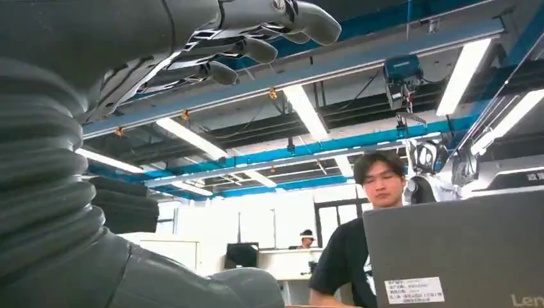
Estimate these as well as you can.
Find the distance between the point at column 173, row 252 and the camera. [cm] Number only. Answer: 61.4
Tell me how far into the scene the point at column 145, row 222 sits, measured from the camera. [cm] Number only. Answer: 72.2
how far is it the point at column 142, row 197 to the point at column 173, row 252
[cm] Number only. Answer: 21.3
